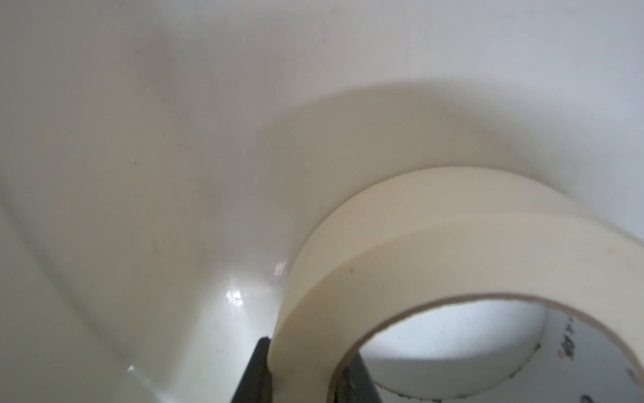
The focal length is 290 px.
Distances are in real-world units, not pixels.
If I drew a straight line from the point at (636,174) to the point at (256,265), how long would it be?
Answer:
That's roughly 122 mm.
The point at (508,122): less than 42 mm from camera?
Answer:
no
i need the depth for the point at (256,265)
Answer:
Looks like 111 mm.
